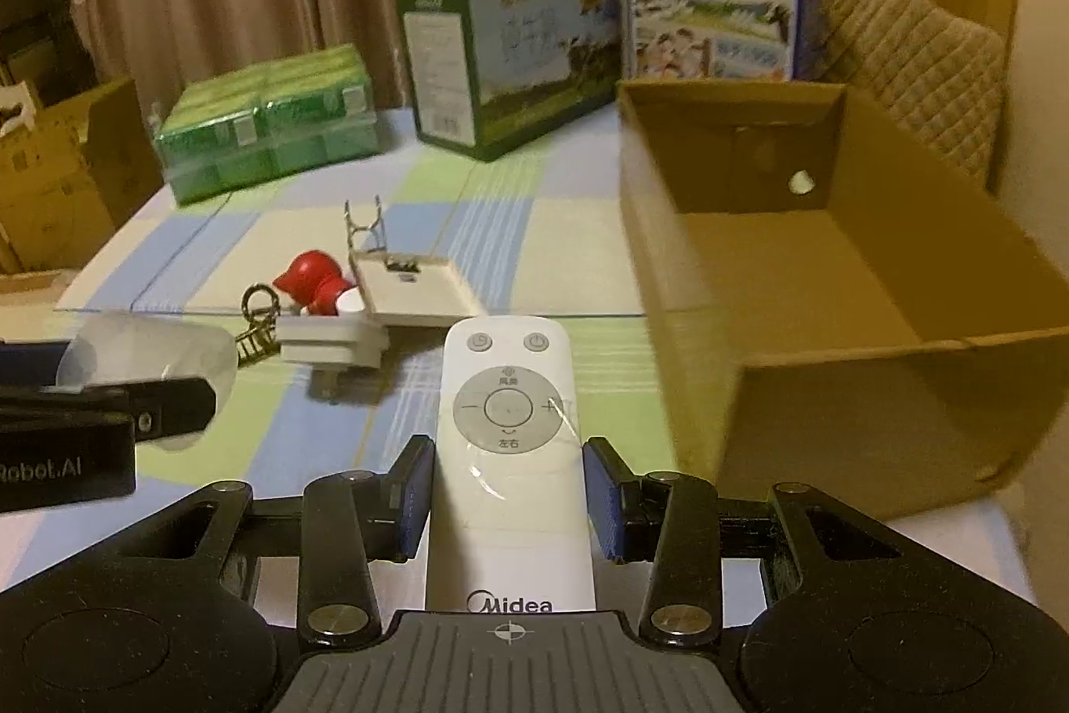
[request] If the arm is centered on the white Midea remote and needs to be centered on the white plug adapter, does it move left or right in the camera view?
[reply] left
[request] Taking horizontal pixel position as a number rising toward the right, does the white Midea remote score higher than the white plug adapter?
[reply] yes
[request] With depth measured from the camera, does `depth(the white plug adapter) > depth(the white Midea remote)` hold?
[reply] yes
[request] Under the rule 'ignore the white plug adapter unless it is the nearer of it and the white Midea remote to the lens', is the white plug adapter ignored?
[reply] yes
